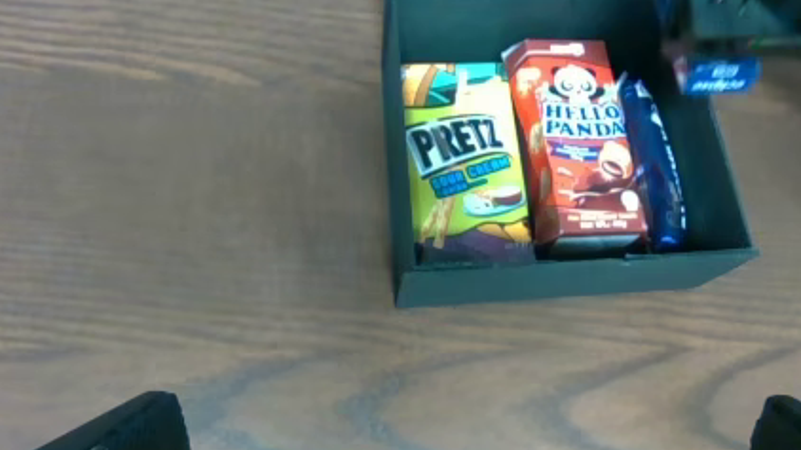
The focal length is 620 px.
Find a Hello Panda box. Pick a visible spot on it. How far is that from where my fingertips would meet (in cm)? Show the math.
Where the fingertips would meet: at (457, 428), depth ≈ 9.5 cm
Hello Panda box: at (587, 211), depth ≈ 37.2 cm
Forward = object depth − fingertip depth = 37.2 − 9.5 = 27.7 cm
Right of the fingertips ≈ 7.5 cm
Down from the fingertips ≈ -3.3 cm
Total distance = √(forward² + right² + down²) = √(27.7² + 7.5² + (-3.3)²) = 28.9 cm
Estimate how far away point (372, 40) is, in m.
0.454
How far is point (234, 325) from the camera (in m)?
0.365
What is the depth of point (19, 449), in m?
0.324
